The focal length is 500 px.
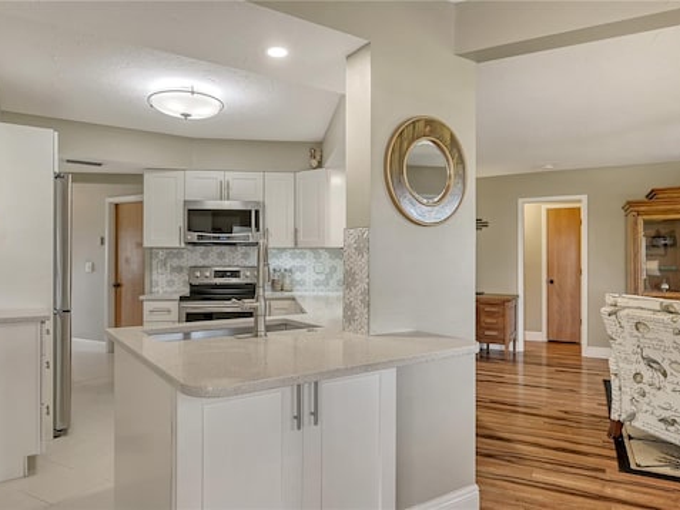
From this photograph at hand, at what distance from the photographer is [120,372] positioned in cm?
214

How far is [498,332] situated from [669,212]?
225 centimetres

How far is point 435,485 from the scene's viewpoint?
225cm

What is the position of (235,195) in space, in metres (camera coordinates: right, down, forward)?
(-1.06, -0.60, 5.04)

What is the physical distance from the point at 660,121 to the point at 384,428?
3.86 metres

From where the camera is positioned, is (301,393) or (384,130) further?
(384,130)

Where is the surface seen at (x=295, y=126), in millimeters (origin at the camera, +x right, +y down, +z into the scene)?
(-404, -1171, 4505)

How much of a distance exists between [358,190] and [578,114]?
2638 mm

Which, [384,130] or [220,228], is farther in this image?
[220,228]

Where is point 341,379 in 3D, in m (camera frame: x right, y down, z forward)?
(0.00, 0.45, 1.79)

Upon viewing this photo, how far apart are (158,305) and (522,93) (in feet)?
12.1

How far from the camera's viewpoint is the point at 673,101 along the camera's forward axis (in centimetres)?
369

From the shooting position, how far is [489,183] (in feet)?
23.2

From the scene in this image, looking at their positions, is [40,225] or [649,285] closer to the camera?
[40,225]

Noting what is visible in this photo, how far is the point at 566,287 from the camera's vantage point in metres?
7.59

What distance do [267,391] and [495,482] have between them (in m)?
1.81

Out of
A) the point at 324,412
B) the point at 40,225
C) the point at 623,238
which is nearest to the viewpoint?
the point at 324,412

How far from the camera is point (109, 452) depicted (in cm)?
311

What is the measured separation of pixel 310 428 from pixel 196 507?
1.41 feet

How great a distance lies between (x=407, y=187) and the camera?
2.34 meters

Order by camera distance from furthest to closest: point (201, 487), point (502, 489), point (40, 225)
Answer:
point (40, 225) → point (502, 489) → point (201, 487)

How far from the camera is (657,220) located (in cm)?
566

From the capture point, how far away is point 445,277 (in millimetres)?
2480
